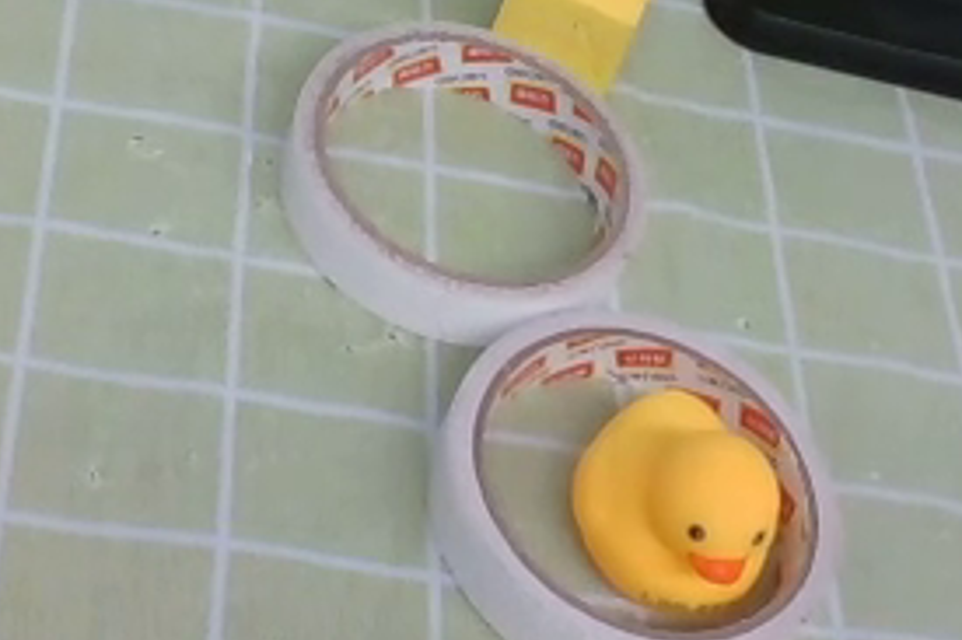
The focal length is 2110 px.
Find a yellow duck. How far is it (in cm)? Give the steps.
Pixel: (673, 498)
Endpoints: (613, 586), (736, 434)
Apparent span = √((736 - 613)² + (586 - 434)²) = 196 px
Physical span ≈ 4.4 cm
Distance = focal length · physical span / apparent span = 2110 · 4.4 / 196 = 47.4 cm
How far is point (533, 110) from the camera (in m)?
0.570
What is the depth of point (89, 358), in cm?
48.5
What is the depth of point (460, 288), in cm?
50.7
